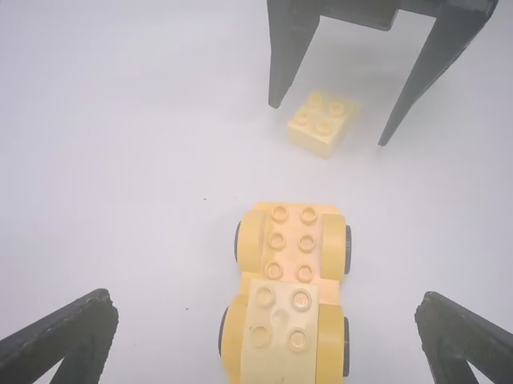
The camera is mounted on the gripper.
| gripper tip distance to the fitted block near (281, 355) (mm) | 48 |
